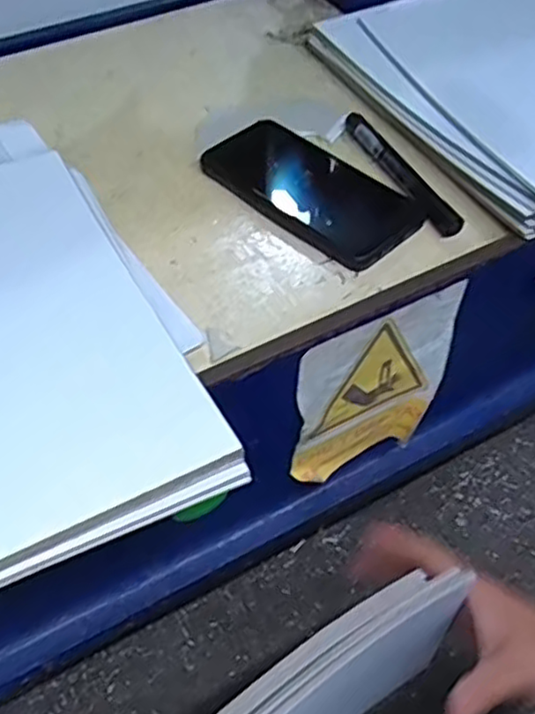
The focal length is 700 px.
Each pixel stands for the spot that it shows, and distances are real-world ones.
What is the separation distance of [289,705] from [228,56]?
1.725ft

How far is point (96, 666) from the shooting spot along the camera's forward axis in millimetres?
604

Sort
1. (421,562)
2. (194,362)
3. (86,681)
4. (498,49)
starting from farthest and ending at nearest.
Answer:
1. (498,49)
2. (86,681)
3. (421,562)
4. (194,362)

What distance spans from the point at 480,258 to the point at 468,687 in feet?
0.889

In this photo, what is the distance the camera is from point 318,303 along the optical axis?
43.8 centimetres

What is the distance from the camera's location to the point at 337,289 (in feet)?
1.472

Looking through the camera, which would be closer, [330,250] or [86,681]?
[330,250]

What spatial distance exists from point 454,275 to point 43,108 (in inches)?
14.31

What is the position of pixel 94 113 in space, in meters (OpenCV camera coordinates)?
(-0.140, -0.197, 0.564)

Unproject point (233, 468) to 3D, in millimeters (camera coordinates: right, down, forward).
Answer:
(-17, 55, 344)

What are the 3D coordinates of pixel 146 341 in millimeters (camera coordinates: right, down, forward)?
(-68, -9, 391)

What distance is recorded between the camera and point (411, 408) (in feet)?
1.792

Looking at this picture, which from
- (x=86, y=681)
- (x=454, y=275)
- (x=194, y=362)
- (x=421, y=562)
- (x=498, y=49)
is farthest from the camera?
(x=498, y=49)

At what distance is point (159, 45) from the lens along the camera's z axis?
63.6 cm

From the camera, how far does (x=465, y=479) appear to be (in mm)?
716

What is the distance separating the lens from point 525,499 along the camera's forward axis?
70.3cm

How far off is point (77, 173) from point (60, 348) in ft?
0.561

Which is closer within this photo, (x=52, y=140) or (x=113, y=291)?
(x=113, y=291)

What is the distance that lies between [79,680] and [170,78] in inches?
20.70

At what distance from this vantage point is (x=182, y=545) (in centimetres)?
52.4

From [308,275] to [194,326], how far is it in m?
0.084

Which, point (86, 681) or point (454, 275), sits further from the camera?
point (86, 681)

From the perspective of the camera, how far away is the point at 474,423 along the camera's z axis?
0.615 meters
